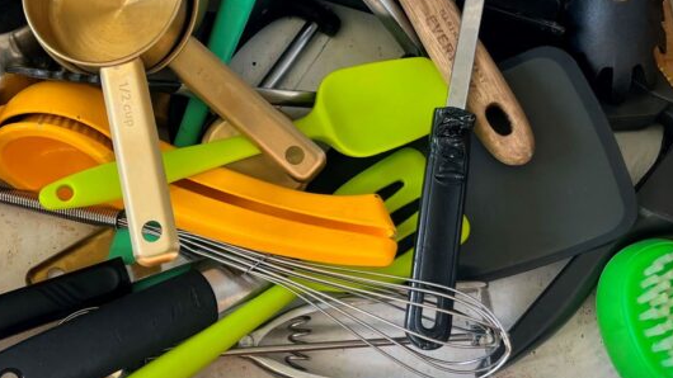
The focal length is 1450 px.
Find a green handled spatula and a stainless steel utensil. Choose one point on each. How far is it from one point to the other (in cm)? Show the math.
Green handled spatula: pixel (333, 122), depth: about 61.7 cm
Stainless steel utensil: pixel (323, 292), depth: about 60.9 cm
Gap in the image plane: about 7.2 cm
Depth gap = 61.7 - 60.9 = 0.8 cm
Straight-line distance = sqrt(gap in the image plane^2 + depth gap^2) = sqrt(7.2^2 + 0.8^2) = 7.2 cm
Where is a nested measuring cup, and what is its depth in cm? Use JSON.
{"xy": [113, 37], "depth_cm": 59.1}
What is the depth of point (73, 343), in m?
0.574
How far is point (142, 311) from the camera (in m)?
0.585
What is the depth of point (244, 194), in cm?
60.0
